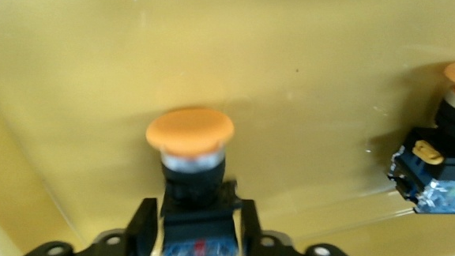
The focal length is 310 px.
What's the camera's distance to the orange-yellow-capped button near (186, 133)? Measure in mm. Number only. 139
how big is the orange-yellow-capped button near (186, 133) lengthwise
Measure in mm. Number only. 41
